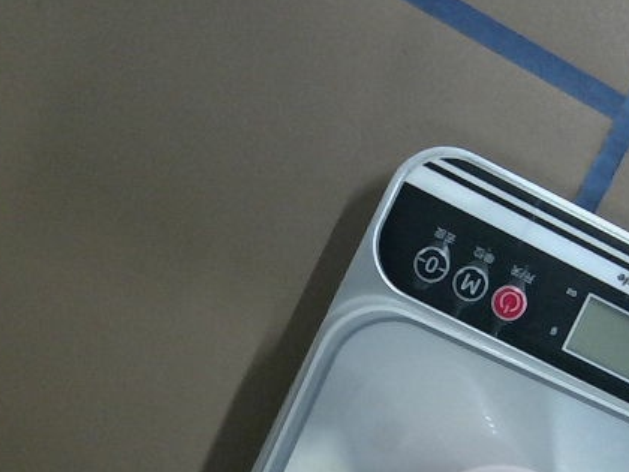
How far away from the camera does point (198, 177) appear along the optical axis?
24.3 cm

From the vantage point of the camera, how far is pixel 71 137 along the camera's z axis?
0.242 m

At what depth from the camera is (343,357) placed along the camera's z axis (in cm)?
21.3

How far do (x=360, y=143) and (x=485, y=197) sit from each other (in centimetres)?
4.8

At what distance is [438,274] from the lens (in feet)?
0.748

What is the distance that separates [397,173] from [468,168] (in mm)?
24

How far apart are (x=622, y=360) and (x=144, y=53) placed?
0.192m

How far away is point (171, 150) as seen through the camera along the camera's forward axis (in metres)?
0.243

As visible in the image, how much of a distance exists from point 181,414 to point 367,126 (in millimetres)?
119

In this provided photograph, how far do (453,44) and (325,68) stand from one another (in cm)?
4.5

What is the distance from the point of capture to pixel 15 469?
0.792ft

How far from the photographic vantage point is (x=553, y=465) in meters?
0.214

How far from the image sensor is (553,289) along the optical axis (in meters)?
0.228

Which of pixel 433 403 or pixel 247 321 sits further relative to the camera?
pixel 247 321

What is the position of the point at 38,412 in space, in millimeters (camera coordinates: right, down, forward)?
(-94, 61, 242)

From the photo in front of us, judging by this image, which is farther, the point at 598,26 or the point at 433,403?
the point at 598,26

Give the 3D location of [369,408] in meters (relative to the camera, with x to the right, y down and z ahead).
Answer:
(0.017, 0.054, 0.213)

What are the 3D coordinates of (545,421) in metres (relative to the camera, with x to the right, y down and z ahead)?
(0.073, 0.059, 0.214)

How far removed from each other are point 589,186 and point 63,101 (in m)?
0.184

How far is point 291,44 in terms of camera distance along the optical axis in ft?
0.801

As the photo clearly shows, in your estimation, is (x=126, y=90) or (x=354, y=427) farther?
(x=126, y=90)
